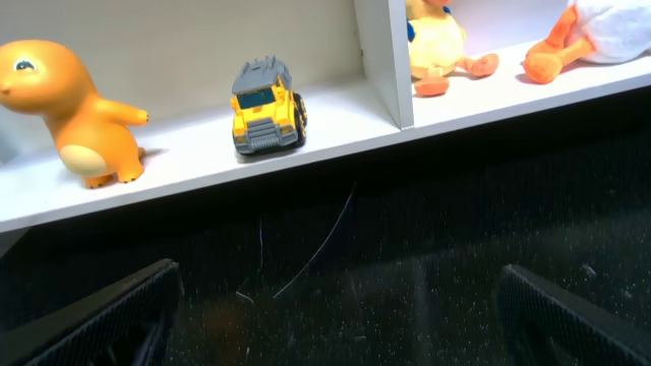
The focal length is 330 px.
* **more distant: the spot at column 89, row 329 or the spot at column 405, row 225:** the spot at column 405, row 225
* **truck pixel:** column 267, row 107
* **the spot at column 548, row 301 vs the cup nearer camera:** not in the image
